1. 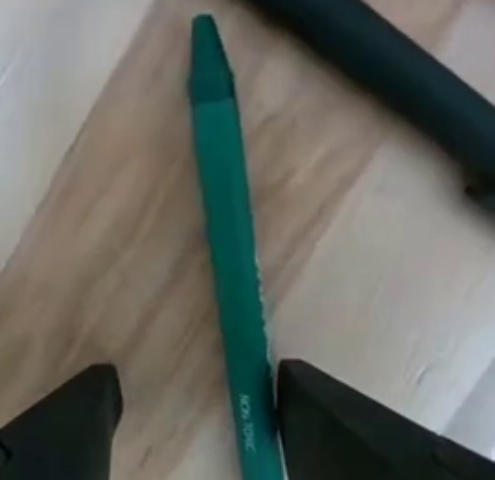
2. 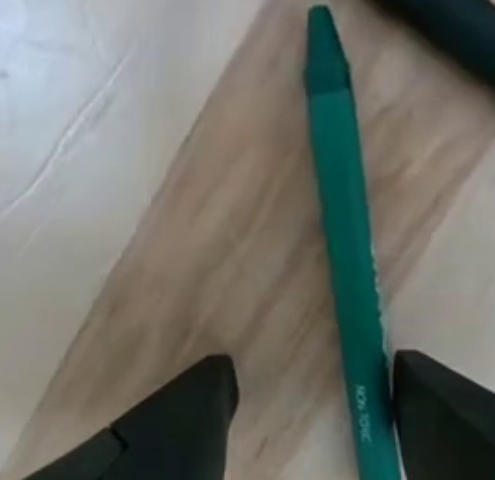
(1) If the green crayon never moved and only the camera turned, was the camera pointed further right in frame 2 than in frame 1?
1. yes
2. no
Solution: 2
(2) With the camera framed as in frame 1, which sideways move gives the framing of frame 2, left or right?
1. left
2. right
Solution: 1
